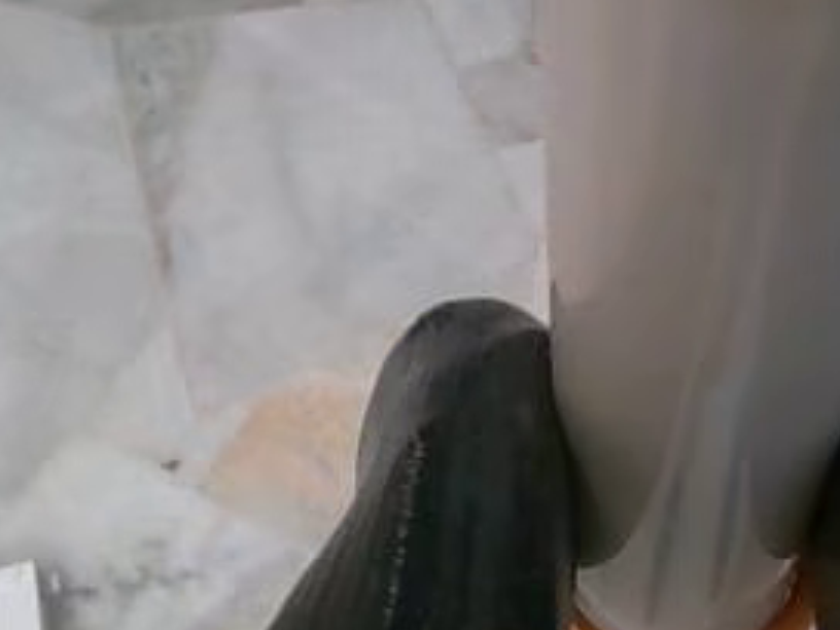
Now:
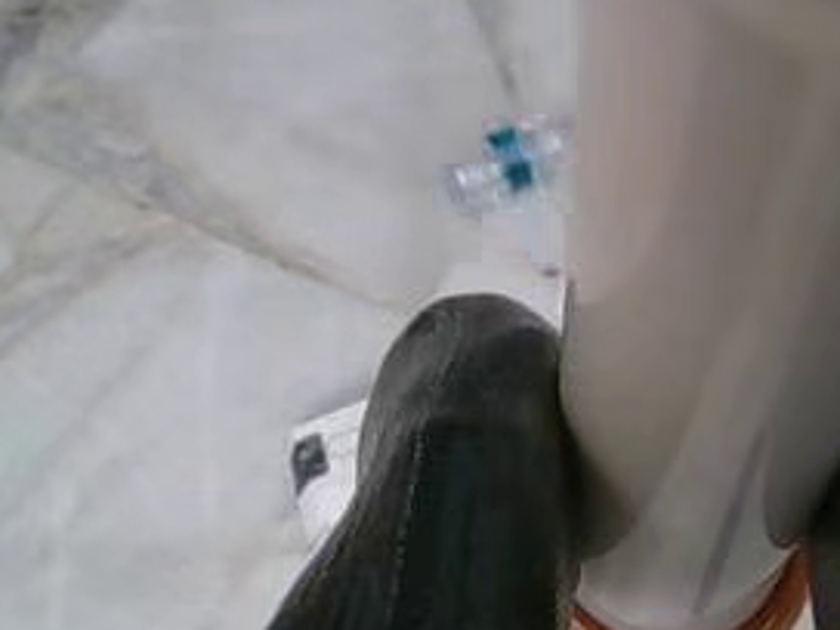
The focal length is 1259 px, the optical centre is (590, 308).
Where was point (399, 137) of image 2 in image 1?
[34, 300]
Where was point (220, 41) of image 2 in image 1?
out of view
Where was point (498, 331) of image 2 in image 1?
on the gripper
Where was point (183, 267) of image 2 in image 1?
out of view
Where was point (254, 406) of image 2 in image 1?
out of view
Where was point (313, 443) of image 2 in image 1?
out of view
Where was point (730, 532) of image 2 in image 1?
on the gripper
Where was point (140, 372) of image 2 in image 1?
out of view
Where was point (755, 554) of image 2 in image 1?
on the gripper
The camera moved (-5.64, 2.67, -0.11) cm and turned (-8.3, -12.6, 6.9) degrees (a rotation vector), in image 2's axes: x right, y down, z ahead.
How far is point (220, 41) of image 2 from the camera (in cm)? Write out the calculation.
In image 1: out of view, so can't triangulate
Depth ~ 104.7 cm
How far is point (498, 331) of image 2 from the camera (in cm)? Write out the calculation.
In image 1: it moves with the camera, so can't triangulate
Depth ~ 8.4 cm
